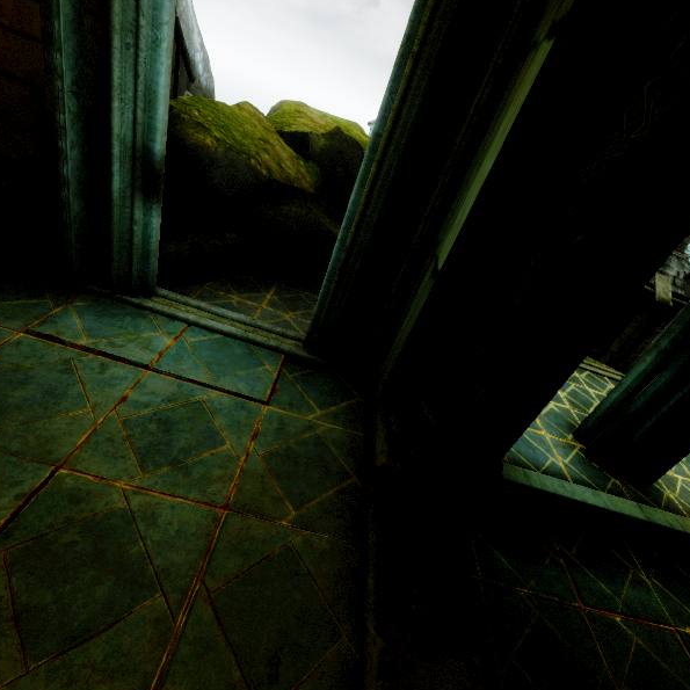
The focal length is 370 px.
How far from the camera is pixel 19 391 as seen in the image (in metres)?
2.84

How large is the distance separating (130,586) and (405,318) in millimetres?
2725

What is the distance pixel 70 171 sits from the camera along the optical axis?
3358 mm

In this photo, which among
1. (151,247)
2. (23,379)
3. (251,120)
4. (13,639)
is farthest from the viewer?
(251,120)

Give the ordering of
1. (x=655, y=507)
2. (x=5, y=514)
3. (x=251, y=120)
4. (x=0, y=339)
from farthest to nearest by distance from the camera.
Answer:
(x=251, y=120) > (x=655, y=507) > (x=0, y=339) > (x=5, y=514)

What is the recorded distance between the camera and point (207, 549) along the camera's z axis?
2.35 m

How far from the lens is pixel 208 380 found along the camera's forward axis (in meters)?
3.51

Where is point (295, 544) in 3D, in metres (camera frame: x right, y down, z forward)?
(-0.34, 1.35, 2.51)

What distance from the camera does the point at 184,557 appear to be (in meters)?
2.28

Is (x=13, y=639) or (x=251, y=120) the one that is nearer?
(x=13, y=639)

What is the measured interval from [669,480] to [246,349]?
22.1 ft

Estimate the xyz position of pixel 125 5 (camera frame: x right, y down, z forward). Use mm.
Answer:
(-1623, -2517, 2799)

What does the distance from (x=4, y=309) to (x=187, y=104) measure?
4457 mm

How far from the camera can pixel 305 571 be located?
2.39 metres

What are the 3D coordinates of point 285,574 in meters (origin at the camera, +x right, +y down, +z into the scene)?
(-0.37, 1.44, 2.34)

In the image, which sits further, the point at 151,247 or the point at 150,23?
the point at 151,247

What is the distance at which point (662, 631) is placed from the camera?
376 cm

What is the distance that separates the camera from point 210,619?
2033mm

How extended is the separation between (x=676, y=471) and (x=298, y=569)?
689cm

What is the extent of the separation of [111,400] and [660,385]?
6.19 m

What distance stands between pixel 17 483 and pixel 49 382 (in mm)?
948

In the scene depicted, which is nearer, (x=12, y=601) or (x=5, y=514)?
(x=12, y=601)

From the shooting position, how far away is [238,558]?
7.64 feet
